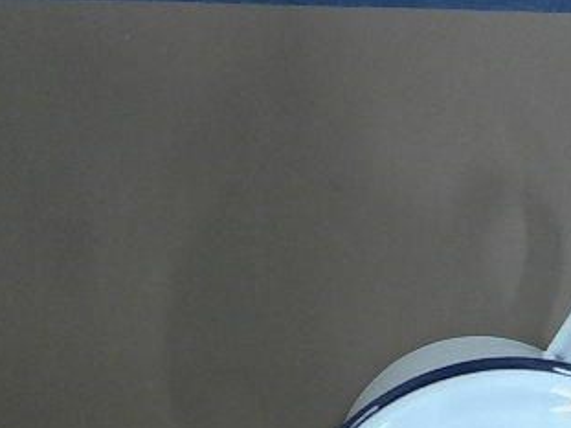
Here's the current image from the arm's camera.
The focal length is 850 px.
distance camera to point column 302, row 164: 0.291m
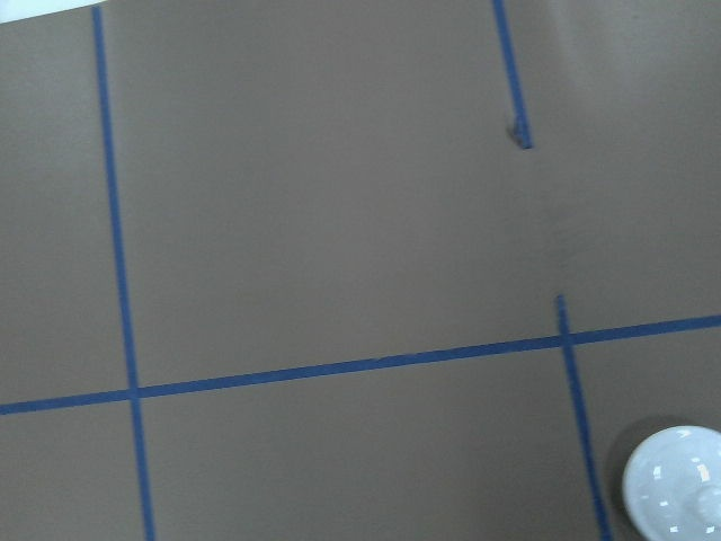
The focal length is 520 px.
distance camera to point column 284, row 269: 0.484m
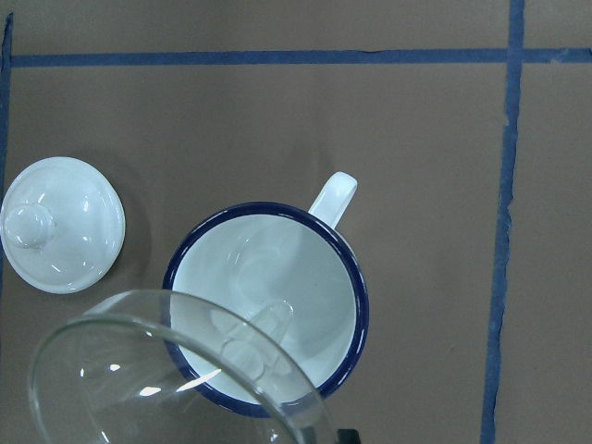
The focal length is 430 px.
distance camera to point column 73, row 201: 0.325m
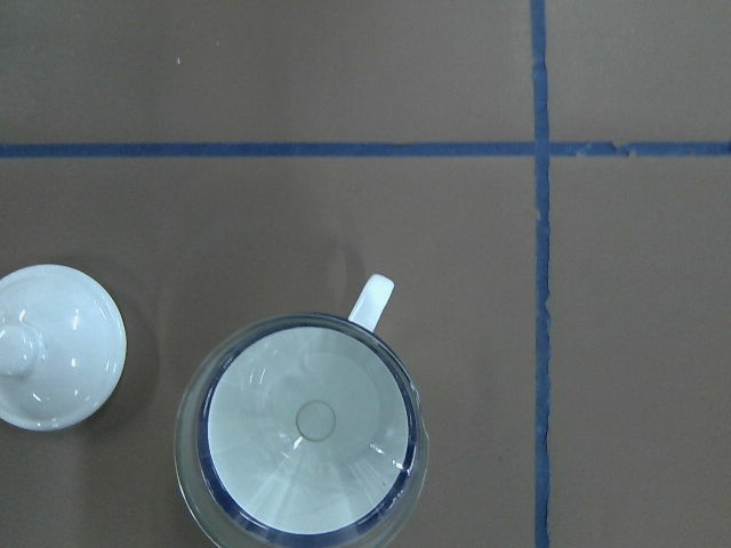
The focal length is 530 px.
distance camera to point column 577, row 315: 0.388m
